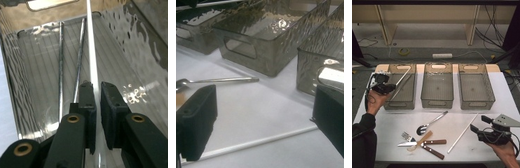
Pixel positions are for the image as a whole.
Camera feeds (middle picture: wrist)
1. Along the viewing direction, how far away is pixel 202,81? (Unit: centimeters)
It's roughly 29.3 cm from the lens.
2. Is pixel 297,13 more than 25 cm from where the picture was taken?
Yes
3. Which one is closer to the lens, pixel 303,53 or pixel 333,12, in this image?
That's pixel 303,53.
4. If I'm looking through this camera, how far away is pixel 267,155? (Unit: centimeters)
I'd estimate 18.5 cm.
